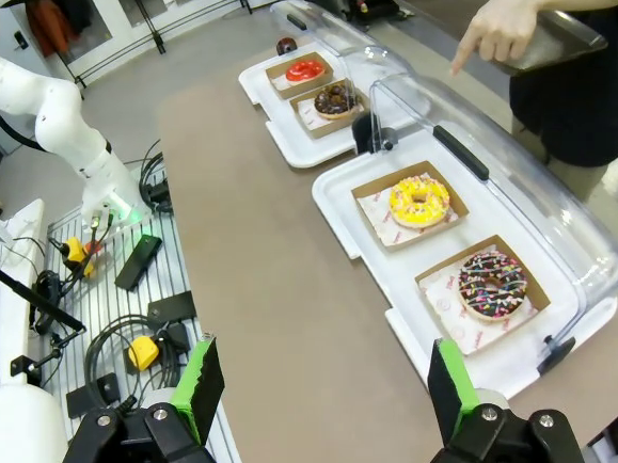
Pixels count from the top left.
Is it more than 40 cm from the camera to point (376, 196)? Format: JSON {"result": true}
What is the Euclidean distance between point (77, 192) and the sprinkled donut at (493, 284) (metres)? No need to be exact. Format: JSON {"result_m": 2.75}
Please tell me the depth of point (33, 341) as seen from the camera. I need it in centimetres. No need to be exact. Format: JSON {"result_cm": 80}
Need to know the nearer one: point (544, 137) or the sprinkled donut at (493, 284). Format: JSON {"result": "sprinkled donut at (493, 284)"}
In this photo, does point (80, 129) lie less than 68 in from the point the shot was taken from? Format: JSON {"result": true}
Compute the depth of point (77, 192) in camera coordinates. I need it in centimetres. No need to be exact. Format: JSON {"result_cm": 242}
